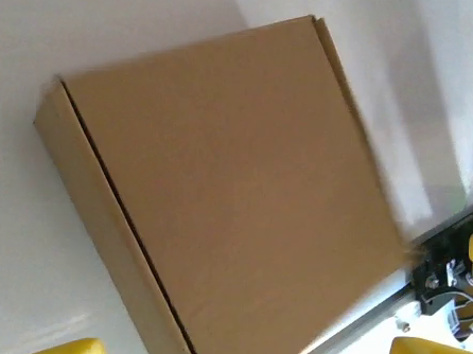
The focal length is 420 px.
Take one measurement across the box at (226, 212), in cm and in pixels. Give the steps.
Actual span ≈ 15.4 cm
Opposite edges: (108, 270), (367, 144)
Span in pixels = √((367 - 108)² + (270 - 144)²) = 288 px
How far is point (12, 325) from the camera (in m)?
0.19
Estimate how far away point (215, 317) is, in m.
0.17
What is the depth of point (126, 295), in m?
0.20
